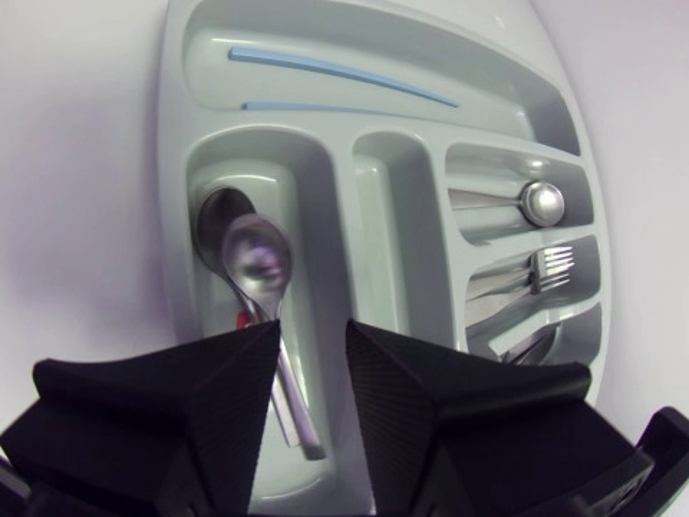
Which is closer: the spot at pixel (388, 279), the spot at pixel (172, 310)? the spot at pixel (172, 310)
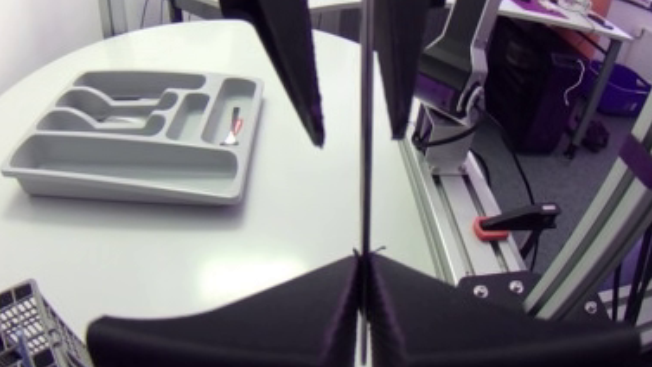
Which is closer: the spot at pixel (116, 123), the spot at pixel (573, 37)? the spot at pixel (116, 123)
